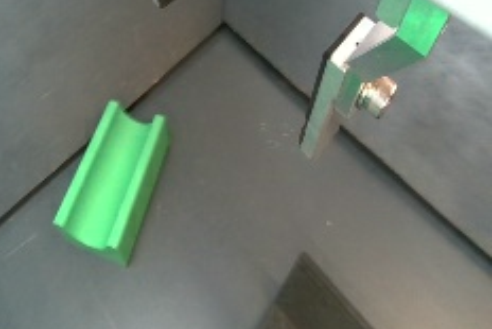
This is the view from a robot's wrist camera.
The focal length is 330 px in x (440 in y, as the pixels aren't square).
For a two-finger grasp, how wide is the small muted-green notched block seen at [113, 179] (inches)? around 2.5 in
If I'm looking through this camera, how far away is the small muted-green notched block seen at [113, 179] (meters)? around 0.304 m
